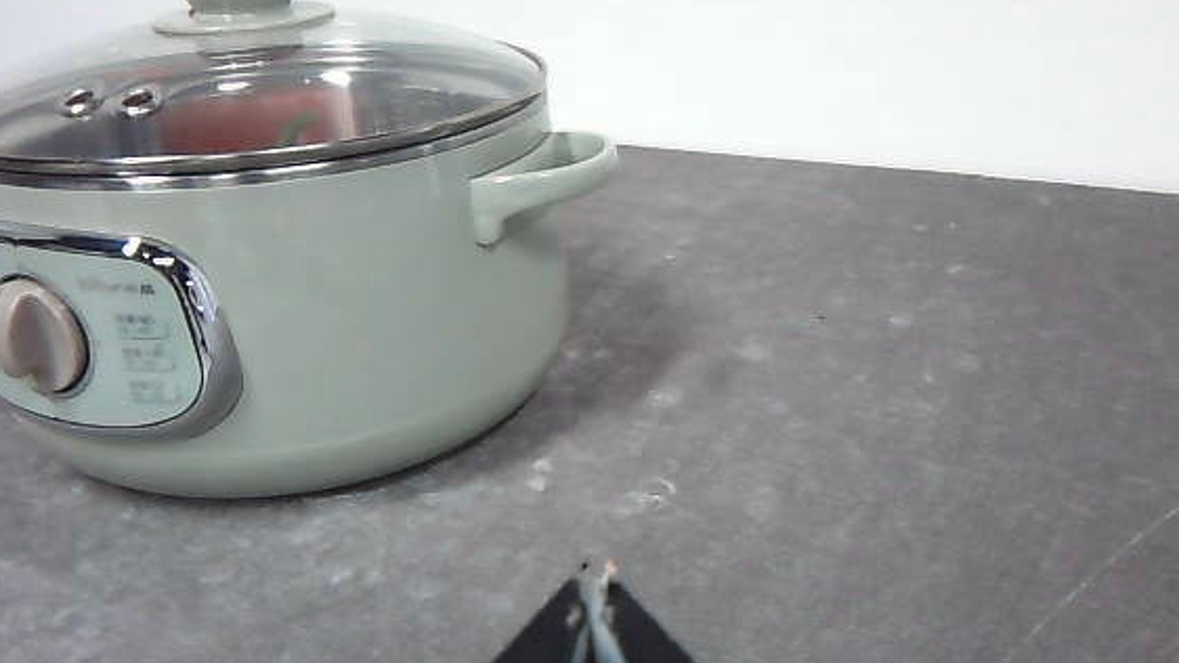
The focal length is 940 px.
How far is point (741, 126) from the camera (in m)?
0.782
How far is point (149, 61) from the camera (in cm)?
35.9
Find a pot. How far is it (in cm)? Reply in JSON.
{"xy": [254, 257], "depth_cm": 31.6}
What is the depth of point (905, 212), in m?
0.647
